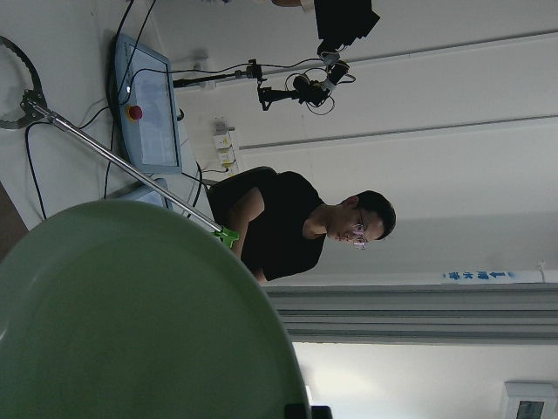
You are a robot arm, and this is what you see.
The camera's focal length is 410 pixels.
From where the picture was taken, point column 320, row 116 is about 236 cm away.
From where the picture was taken, point column 139, row 202 is about 21 cm away.
From where the picture was taken, point column 466, row 159 is about 232 cm away.
From where the picture was taken, point column 41, row 66 is about 69 cm away.
From where the picture was taken, point column 367, row 195 is about 160 cm away.
From where the picture was taken, point column 236, row 312 is about 21 cm away.
The straight-line distance between point column 139, row 202 and point column 41, row 66 is 62 cm.
